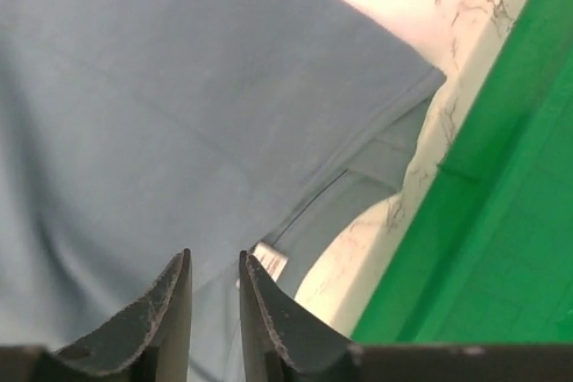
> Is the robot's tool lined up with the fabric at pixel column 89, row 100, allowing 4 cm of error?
no
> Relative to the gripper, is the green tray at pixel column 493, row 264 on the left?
no
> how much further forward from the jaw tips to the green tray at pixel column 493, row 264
about 7.3 cm
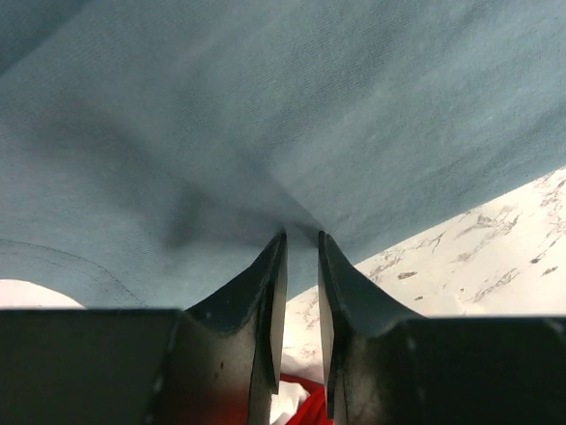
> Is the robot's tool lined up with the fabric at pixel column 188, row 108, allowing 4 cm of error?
no
